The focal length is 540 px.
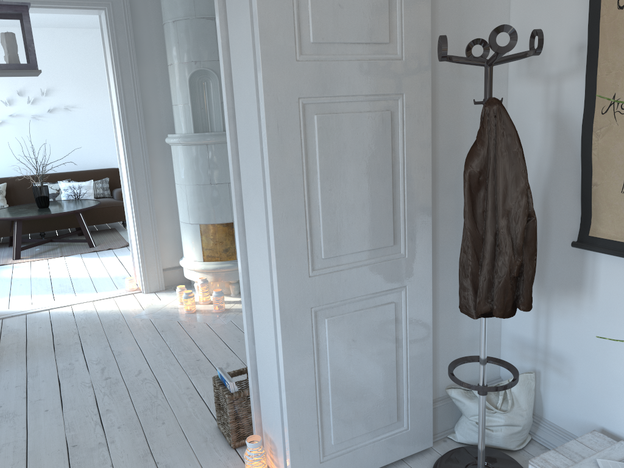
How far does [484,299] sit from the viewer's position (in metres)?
1.81

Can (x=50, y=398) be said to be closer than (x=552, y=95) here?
No

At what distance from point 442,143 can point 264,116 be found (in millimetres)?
805

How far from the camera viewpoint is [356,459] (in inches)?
83.9

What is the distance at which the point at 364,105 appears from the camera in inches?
73.5

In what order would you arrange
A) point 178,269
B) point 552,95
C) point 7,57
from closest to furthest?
point 552,95 < point 7,57 < point 178,269

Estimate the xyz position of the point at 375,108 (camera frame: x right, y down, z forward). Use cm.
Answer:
(22, -47, 189)

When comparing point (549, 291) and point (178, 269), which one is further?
point (178, 269)

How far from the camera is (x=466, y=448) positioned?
7.40 ft

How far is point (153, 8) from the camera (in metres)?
4.37

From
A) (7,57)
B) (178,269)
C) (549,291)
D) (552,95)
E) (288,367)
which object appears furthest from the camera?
(178,269)

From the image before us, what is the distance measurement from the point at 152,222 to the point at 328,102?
3175 mm

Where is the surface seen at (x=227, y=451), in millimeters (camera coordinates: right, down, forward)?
(-375, 922, 2404)

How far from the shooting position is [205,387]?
9.82 ft

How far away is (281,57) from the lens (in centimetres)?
169

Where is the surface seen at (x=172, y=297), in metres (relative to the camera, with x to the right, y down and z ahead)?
(-1.18, 0.45, 4.55)

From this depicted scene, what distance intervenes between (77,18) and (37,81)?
1159mm

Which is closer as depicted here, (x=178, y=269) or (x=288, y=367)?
(x=288, y=367)

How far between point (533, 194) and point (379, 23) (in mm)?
961

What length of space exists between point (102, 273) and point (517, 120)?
4418 mm

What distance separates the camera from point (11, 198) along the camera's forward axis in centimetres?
738

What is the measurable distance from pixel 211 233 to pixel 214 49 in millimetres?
1413

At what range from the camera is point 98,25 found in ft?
24.8
